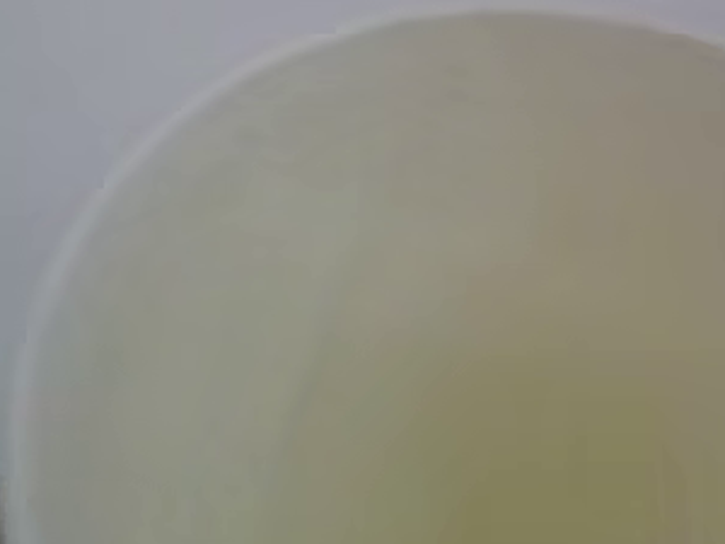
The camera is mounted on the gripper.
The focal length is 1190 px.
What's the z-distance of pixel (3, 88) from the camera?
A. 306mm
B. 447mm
A.
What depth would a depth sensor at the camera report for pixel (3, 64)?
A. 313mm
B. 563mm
A.
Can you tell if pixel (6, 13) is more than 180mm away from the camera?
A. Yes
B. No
A.
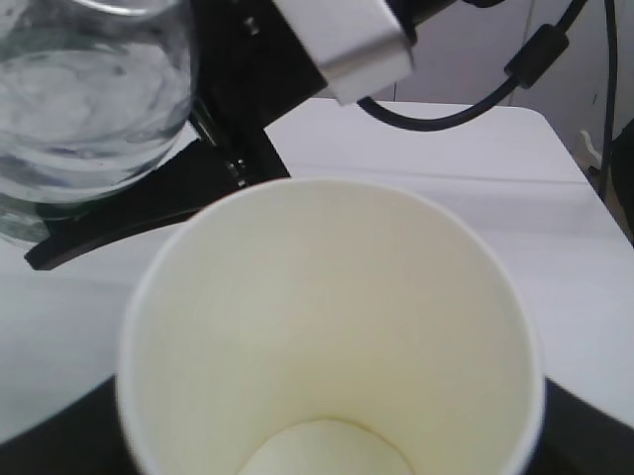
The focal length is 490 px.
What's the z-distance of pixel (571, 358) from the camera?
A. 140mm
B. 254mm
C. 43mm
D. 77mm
B.
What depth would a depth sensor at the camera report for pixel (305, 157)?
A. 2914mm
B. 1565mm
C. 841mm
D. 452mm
D.
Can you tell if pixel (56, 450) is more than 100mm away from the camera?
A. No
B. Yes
A.
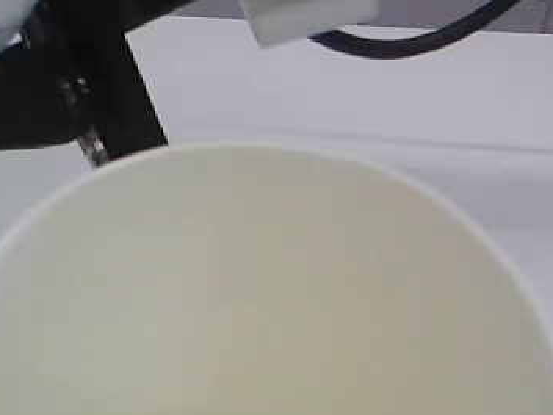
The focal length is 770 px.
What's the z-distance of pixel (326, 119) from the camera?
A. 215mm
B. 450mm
B.
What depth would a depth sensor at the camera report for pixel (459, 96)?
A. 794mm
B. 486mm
B.
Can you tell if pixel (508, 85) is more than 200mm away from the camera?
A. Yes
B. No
A.
